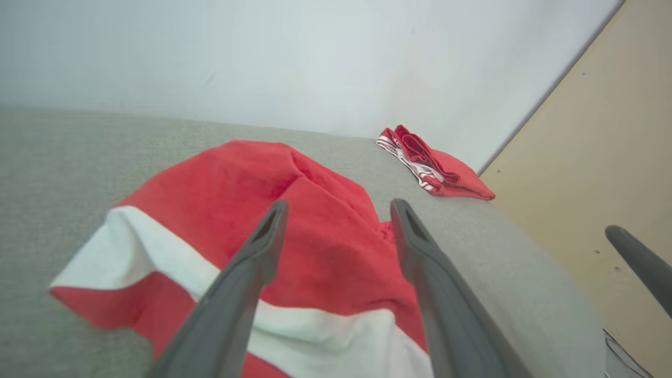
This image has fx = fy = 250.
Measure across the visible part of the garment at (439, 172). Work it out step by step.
Real size ≈ 22.9 cm
Edges: (379, 136), (481, 198)
Size in the image = √((481 − 379)² + (198 − 136)²) = 119 px
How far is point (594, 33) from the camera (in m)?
0.874
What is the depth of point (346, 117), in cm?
62.8
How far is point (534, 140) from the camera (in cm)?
93.5
